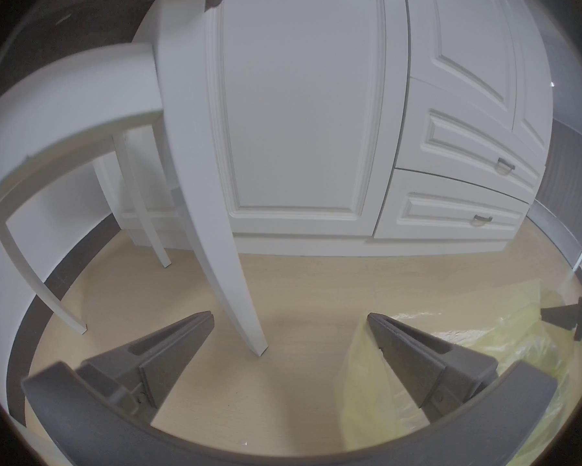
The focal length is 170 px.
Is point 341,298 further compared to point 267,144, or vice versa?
point 341,298

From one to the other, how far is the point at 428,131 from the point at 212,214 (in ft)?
1.32

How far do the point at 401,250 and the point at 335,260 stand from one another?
0.673 feet

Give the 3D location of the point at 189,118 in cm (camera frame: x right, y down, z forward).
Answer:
(-5.0, -5.6, 6.4)

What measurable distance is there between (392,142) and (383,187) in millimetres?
95

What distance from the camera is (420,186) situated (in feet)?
1.03

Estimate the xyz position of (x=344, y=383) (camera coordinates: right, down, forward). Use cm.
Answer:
(9.2, 25.6, 21.7)

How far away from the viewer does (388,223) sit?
0.38 m

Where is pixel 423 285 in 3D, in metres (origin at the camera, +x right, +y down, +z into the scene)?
(0.359, 0.143, 0.368)

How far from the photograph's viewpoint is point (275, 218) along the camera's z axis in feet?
1.26

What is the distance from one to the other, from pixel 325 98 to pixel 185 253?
538mm

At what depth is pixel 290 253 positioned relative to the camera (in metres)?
0.46

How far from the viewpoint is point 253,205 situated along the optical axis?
1.213ft

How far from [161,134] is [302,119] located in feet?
0.86

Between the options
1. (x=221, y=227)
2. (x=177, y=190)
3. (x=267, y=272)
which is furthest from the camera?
(x=267, y=272)

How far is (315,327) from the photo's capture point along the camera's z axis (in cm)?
30.7

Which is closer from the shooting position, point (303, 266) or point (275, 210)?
point (275, 210)

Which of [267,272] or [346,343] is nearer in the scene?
[346,343]

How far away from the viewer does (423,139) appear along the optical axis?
253 millimetres

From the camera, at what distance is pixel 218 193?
0.10 metres

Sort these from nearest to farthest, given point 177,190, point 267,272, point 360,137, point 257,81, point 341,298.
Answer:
point 177,190 → point 257,81 → point 360,137 → point 341,298 → point 267,272

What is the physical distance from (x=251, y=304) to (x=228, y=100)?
0.33 meters

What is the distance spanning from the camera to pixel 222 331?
29.4cm
